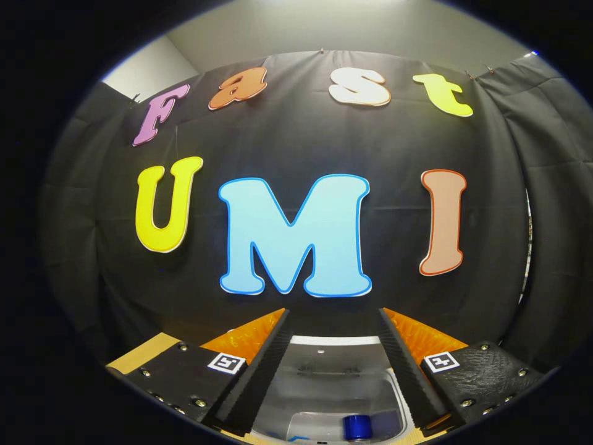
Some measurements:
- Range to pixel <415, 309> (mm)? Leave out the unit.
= 390
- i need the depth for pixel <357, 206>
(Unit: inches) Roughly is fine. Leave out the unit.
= 15
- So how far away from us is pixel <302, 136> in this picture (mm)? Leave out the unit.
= 425
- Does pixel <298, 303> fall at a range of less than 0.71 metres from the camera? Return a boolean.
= True
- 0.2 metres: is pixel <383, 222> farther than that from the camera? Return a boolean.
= True
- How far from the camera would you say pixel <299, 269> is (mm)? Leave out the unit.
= 391
